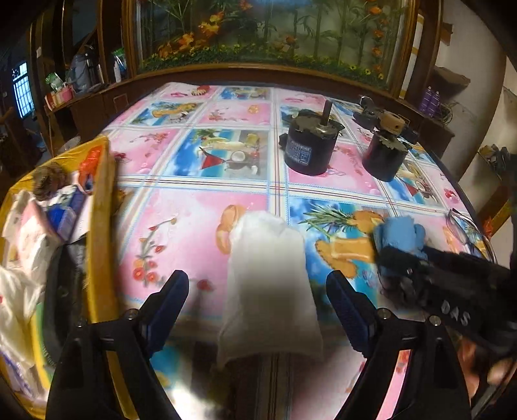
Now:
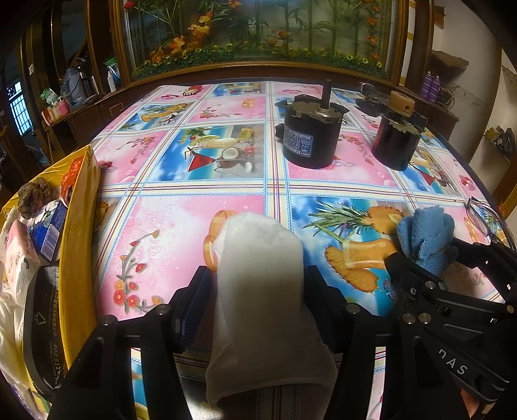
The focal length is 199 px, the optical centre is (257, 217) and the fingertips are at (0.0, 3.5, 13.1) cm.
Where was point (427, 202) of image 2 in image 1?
[408, 210]
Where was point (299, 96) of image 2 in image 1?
[302, 111]
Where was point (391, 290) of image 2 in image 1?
[369, 278]
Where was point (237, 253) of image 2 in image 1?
[252, 243]
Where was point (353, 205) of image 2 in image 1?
[341, 208]
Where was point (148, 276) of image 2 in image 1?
[167, 256]
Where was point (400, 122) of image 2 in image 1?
[389, 139]
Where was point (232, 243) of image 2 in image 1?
[247, 235]
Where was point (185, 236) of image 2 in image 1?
[200, 224]
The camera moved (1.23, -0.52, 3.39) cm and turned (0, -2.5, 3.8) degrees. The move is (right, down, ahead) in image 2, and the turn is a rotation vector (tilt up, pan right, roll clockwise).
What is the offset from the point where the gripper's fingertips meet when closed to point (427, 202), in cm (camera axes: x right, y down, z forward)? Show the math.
Match in image 1: (408, 210)
Lens distortion: too large to triangulate
Estimated depth ≈ 17.2 cm
Right of the camera ≈ 20.2 cm
Down from the camera ≈ -1.8 cm
From the fingertips = (right, down, depth) - fingertips = (20.2, -1.8, 17.2) - (0.0, 3.5, 13.1) = (20.2, -5.3, 4.1) cm
Would the fingertips close on that exact spot? no
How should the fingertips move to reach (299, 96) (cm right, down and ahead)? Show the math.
Match in image 1: (302, 111)
Lens distortion: too large to triangulate
Estimated depth ≈ 18.9 cm
Right of the camera ≈ 4.6 cm
Down from the camera ≈ -13.5 cm
From the fingertips = (right, down, depth) - fingertips = (4.6, -13.5, 18.9) - (0.0, 3.5, 13.1) = (4.6, -17.0, 5.8) cm
Would the fingertips close on that exact spot? no
